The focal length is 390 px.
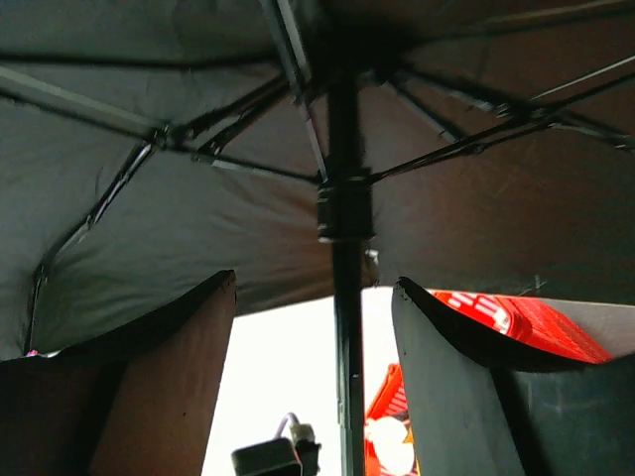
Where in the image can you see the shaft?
[344,297]

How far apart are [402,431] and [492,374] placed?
0.72 meters

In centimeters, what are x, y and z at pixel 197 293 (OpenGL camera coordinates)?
(-3.8, -1.7, -12.1)

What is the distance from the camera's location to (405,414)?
0.75 m

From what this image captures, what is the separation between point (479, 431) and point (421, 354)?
0.123 ft

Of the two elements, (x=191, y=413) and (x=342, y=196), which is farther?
(x=342, y=196)

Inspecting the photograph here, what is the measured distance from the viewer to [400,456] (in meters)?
0.70

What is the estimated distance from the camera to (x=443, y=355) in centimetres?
8.9

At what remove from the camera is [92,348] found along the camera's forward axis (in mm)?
78

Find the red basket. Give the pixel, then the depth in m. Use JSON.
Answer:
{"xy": [516, 322], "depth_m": 0.457}

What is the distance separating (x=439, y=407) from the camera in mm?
91

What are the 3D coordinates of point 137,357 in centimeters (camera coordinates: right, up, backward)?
(-3.3, -2.2, -7.1)

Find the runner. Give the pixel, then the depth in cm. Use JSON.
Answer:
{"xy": [344, 208], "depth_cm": 16.3}

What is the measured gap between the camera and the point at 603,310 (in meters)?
0.64

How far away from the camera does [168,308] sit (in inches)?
4.16

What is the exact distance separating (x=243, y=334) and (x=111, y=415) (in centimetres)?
80.7

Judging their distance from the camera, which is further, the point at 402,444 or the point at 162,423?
the point at 402,444

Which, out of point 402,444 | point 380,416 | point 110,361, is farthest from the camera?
point 380,416

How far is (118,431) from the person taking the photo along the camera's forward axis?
0.211 ft

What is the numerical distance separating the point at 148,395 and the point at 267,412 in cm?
80.1
